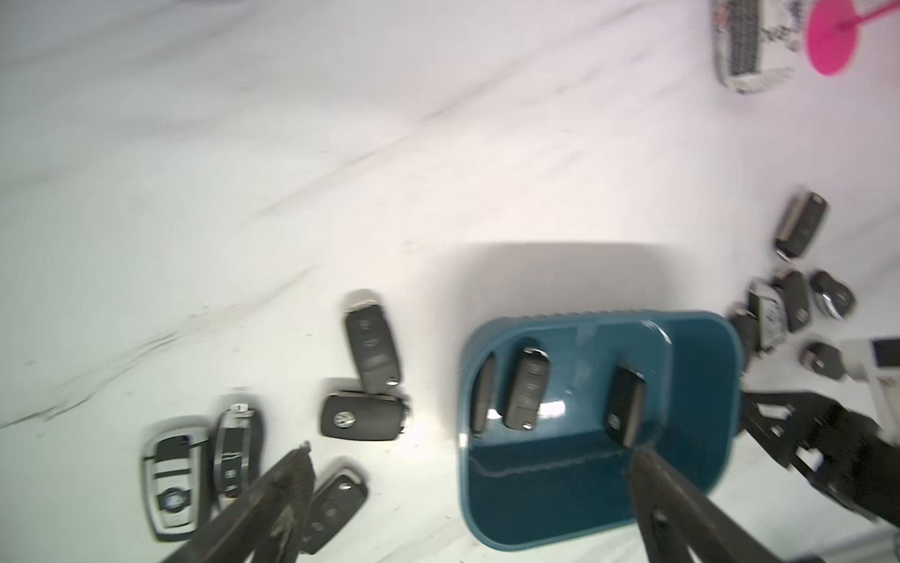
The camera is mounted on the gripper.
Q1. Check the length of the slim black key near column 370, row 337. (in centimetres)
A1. 6.7 cm.

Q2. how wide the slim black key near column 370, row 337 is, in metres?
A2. 0.032 m.

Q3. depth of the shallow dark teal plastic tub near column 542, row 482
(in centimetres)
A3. 28.0 cm.

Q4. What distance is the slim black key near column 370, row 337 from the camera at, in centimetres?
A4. 23.9 cm.

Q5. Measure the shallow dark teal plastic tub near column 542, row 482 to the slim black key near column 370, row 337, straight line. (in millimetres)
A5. 194 mm.

